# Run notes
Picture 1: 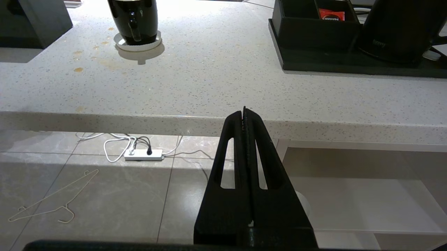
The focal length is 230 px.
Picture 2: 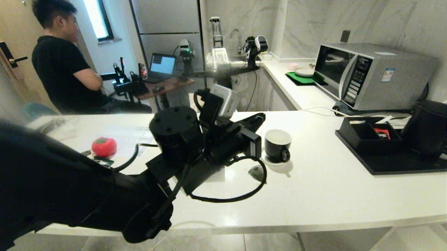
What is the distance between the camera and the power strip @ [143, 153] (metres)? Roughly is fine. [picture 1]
1.31 meters
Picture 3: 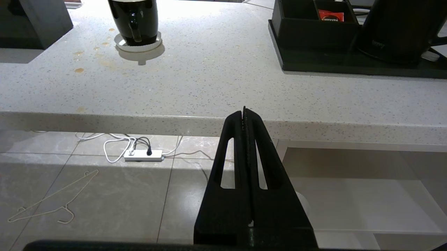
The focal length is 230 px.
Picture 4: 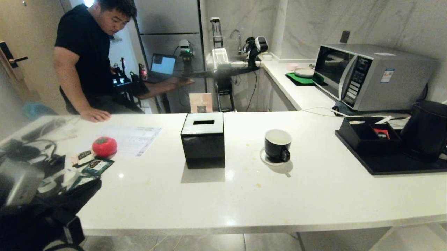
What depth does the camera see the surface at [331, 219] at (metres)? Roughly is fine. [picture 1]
0.61 meters
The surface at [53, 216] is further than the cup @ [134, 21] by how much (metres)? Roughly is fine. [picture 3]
0.65 meters
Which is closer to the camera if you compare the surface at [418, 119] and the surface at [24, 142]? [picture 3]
the surface at [418, 119]
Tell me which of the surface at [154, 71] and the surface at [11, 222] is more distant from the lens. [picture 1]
the surface at [11, 222]
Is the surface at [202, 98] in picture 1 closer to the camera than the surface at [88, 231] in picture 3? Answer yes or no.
yes
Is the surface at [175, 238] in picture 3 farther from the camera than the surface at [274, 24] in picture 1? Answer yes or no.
yes
